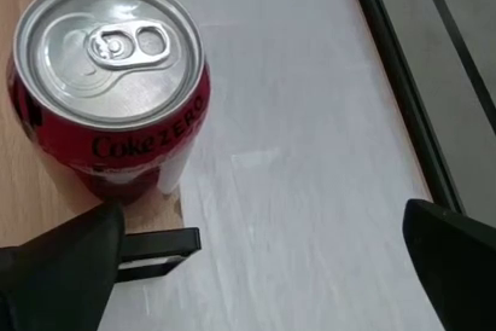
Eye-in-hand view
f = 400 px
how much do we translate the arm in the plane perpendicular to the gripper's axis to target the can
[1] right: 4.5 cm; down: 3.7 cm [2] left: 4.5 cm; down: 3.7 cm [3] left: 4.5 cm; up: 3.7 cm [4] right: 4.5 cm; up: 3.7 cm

3

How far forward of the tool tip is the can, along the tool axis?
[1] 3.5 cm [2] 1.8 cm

2

